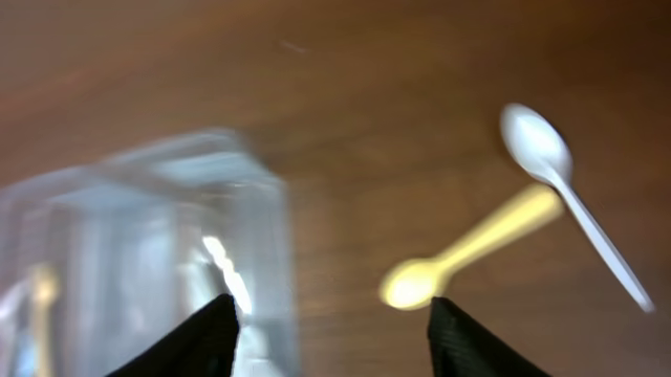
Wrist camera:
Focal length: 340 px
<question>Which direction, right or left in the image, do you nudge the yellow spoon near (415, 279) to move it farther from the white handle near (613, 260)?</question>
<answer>left</answer>
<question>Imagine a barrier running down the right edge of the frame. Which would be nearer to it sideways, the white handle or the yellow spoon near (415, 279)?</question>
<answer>the white handle</answer>
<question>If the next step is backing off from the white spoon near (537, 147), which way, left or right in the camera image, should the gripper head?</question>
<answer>left</answer>
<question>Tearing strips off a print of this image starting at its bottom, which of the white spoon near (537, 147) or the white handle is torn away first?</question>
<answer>the white handle</answer>
